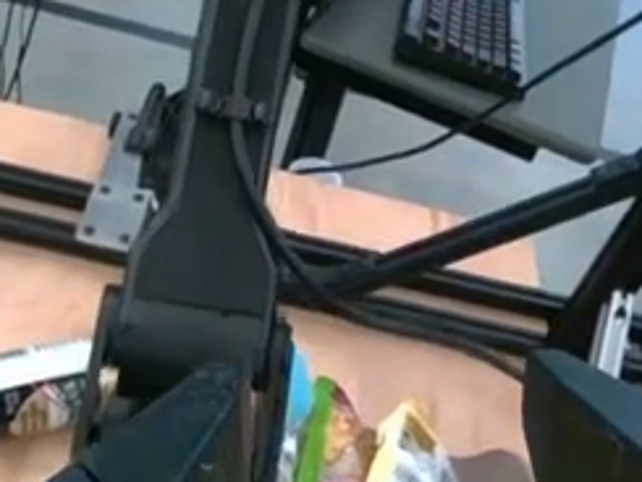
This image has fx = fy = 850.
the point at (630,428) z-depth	82 millimetres
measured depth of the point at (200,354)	327 millimetres
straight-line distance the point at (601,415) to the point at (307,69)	894 millimetres
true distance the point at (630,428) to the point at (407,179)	2107 millimetres
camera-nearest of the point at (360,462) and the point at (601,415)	the point at (601,415)
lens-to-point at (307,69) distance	953 millimetres
